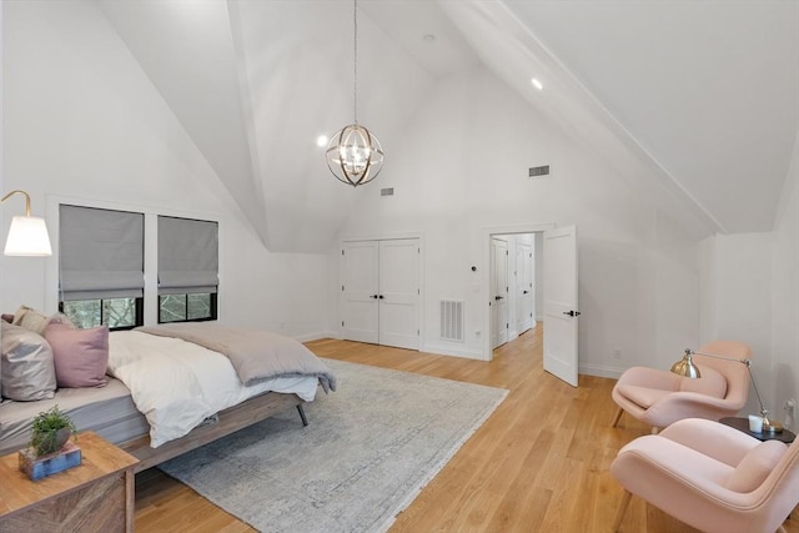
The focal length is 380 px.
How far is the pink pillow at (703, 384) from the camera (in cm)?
295.5
